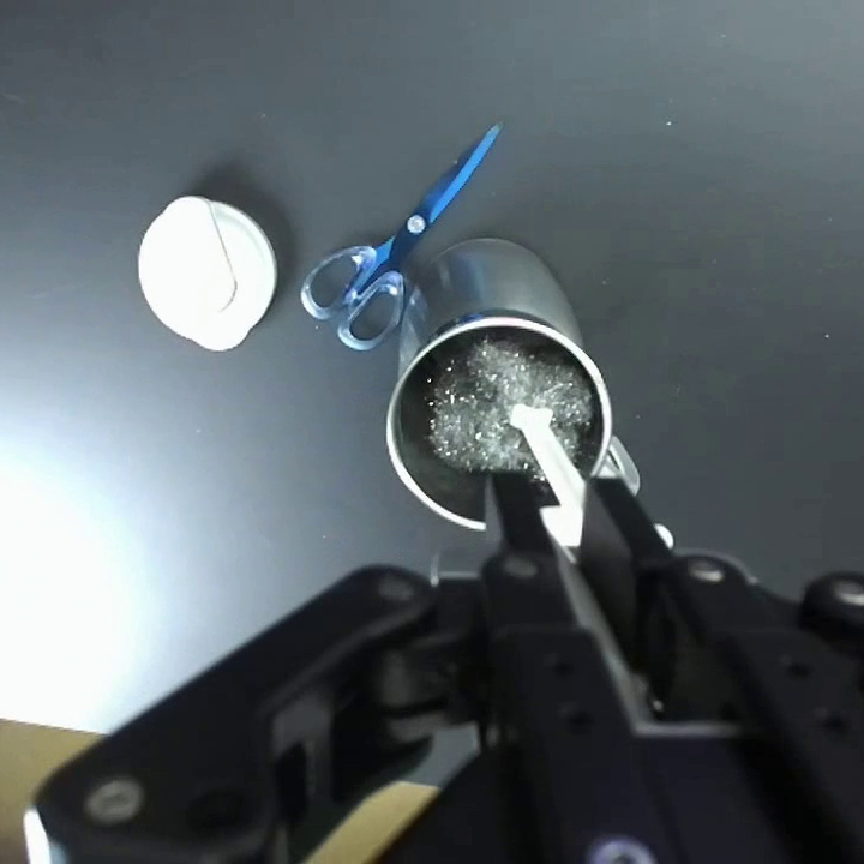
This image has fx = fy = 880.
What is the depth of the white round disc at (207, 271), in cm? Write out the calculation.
True size ≈ 8.8 cm
Endpoints: (147, 231), (266, 310)
Size in pixels = √((266 − 147)² + (310 − 231)²) = 143 px
Depth = focal length × true size ÷ size in pixels = 880 × 8.8 ÷ 143 = 54.2 cm
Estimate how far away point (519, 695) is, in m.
0.092
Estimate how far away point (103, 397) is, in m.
0.603
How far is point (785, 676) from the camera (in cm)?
9.6
